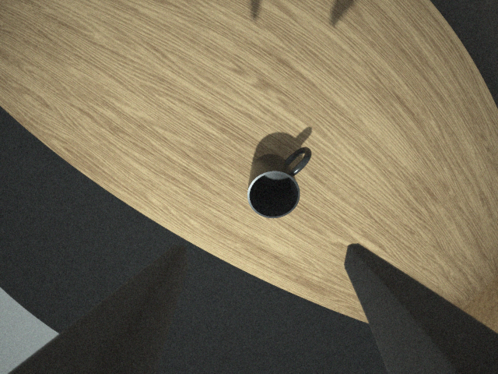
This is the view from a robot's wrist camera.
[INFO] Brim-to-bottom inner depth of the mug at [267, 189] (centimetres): 7.7
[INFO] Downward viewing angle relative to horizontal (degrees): 65
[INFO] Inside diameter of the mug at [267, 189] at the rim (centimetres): 6.7
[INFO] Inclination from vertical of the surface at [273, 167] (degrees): 0
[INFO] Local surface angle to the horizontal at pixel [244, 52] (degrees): 0
